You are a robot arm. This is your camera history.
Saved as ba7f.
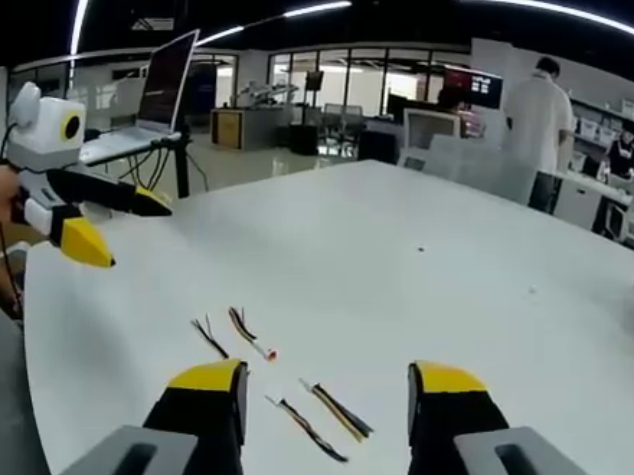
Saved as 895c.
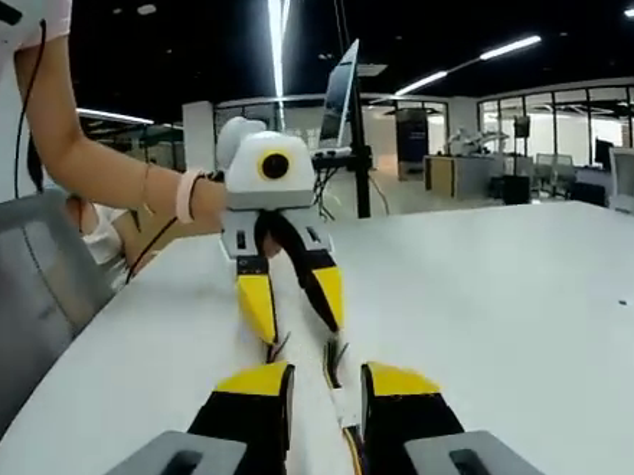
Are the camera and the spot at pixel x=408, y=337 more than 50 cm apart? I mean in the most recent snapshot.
No.
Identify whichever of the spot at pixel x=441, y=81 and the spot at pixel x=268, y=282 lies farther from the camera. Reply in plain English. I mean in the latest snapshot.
Of the spot at pixel x=441, y=81 and the spot at pixel x=268, y=282, the more remote from the camera is the spot at pixel x=441, y=81.
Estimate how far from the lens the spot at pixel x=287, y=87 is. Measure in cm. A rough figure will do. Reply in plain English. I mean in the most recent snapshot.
The distance from the camera to the spot at pixel x=287, y=87 comes out to 506 cm.
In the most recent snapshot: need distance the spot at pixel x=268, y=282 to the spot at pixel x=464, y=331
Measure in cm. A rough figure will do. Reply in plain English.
The spot at pixel x=268, y=282 and the spot at pixel x=464, y=331 sit about 17 cm from each other.
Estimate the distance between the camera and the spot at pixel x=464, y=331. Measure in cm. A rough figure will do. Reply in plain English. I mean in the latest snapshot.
The spot at pixel x=464, y=331 is at a depth of 24 cm.
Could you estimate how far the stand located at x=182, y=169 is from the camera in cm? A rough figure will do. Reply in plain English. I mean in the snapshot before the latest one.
Looking through the camera, the stand located at x=182, y=169 is about 80 cm away.
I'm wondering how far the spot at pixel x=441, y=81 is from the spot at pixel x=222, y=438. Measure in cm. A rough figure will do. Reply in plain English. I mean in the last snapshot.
The distance separating the spot at pixel x=222, y=438 and the spot at pixel x=441, y=81 is roughly 622 cm.
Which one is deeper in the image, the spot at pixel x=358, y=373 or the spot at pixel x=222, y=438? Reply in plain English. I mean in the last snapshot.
For the spot at pixel x=222, y=438 versus the spot at pixel x=358, y=373, the deeper object is the spot at pixel x=358, y=373.
